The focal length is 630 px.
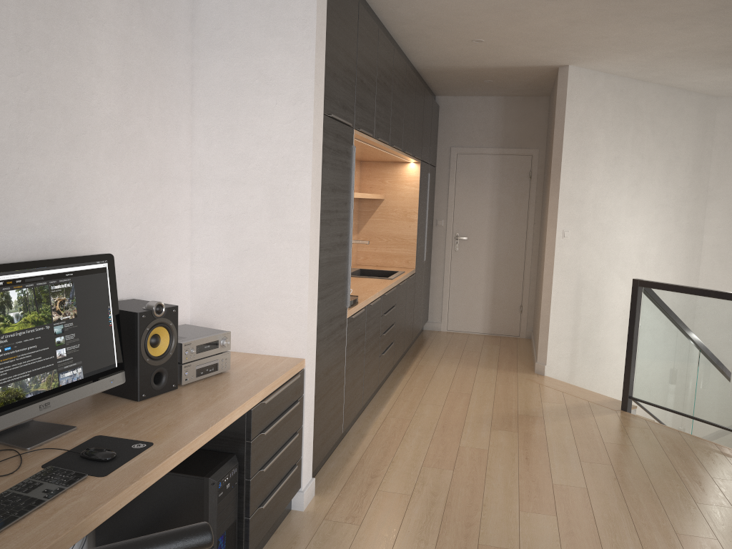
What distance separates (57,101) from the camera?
2117 mm

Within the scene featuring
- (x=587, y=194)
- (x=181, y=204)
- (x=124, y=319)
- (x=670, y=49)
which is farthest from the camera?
(x=587, y=194)

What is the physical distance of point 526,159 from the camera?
23.1 ft

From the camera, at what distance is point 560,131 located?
17.9 ft

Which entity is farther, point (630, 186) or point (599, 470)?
point (630, 186)

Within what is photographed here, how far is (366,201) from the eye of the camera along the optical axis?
6.26 m

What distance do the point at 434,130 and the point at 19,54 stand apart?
17.5 feet

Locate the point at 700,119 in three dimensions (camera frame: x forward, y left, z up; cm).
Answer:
(643, -339, 158)

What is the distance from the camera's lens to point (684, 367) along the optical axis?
14.4ft

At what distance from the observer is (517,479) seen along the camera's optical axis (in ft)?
11.5

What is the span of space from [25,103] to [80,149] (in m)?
0.28

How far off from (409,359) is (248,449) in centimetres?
375

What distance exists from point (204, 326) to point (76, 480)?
4.84 ft

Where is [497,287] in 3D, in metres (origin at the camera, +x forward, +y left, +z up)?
(7.26, -1.51, -0.15)

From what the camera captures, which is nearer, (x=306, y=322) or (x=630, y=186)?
(x=306, y=322)

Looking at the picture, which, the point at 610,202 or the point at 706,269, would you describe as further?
the point at 706,269

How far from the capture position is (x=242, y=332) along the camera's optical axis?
3.04 m

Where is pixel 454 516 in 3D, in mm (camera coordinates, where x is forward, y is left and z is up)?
(3066, -427, -1170)

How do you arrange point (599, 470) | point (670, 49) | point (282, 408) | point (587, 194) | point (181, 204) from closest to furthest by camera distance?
1. point (282, 408)
2. point (181, 204)
3. point (599, 470)
4. point (670, 49)
5. point (587, 194)

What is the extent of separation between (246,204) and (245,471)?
1.22 m

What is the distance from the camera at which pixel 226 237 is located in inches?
118

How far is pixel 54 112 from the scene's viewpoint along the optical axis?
6.91 feet

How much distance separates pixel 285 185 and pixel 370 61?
4.42ft
